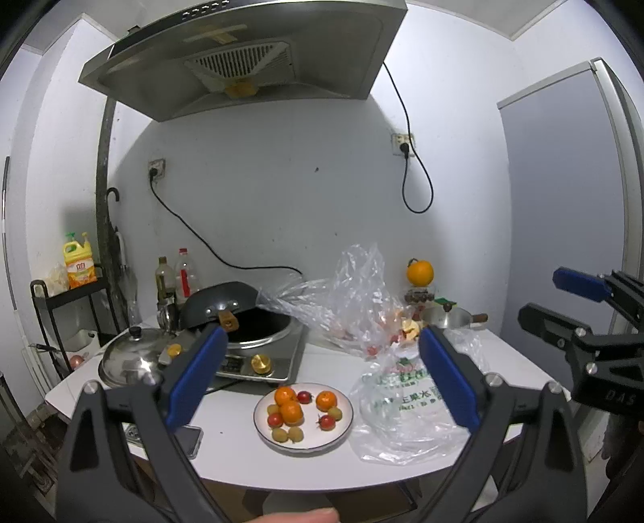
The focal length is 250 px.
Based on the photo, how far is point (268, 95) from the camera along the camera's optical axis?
77.7cm

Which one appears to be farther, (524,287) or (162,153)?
(162,153)

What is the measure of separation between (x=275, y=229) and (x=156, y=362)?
1.955ft

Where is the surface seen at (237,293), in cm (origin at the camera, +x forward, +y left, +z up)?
(67.9, 23.8, -9.6)

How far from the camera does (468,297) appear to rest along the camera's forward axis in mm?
929

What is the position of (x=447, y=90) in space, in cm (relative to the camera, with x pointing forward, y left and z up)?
(78.8, -56.1, 74.5)

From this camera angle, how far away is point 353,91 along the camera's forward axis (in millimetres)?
753

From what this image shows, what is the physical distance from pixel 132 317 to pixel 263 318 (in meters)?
0.751

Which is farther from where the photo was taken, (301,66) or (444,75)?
(444,75)

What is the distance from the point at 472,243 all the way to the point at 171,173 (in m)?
1.279

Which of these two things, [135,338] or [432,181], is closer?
[135,338]

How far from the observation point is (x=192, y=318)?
1.989ft

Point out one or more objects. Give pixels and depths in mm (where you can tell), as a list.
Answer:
- steel lid [130,357]: 470 mm
- white plate [343,429]: 341 mm
- big orange [420,273]: 777 mm
- yellow bottle [78,262]
- small steel pot [448,318]: 659 mm
- clear bag [354,305]

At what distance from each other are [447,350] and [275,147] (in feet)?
2.943

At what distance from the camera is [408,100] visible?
0.802m

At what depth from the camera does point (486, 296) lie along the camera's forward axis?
0.931m

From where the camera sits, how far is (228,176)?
2.769 feet

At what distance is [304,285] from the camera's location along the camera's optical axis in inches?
29.87
